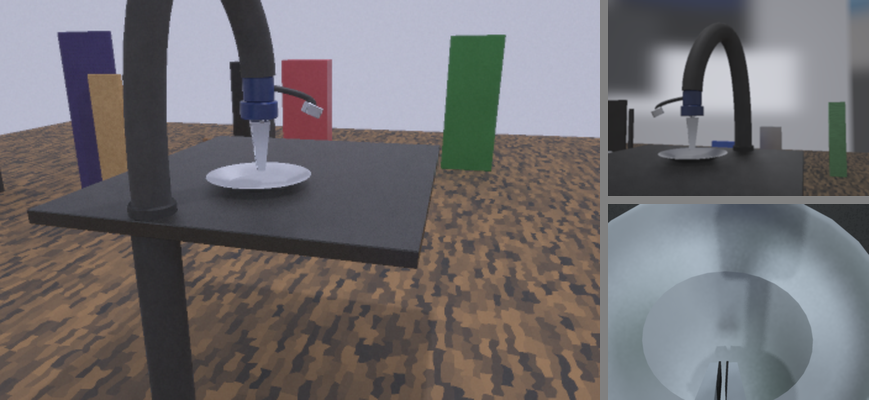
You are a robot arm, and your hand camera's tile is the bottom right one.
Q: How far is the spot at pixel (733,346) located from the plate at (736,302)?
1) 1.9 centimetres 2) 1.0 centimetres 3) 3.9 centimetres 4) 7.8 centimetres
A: 3
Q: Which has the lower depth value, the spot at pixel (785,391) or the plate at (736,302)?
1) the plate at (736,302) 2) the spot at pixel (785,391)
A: 1
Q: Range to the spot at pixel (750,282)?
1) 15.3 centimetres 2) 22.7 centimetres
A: 1
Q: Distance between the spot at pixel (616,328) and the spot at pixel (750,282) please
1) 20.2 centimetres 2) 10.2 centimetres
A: 2
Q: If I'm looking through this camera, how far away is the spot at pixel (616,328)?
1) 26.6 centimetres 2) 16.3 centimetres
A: 2
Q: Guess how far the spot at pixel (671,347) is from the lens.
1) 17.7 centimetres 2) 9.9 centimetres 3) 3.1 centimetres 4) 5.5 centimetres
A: 1
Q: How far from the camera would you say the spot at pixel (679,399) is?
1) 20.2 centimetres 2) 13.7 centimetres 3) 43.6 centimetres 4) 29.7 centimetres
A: 1
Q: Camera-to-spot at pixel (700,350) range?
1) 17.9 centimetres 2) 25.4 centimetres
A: 1
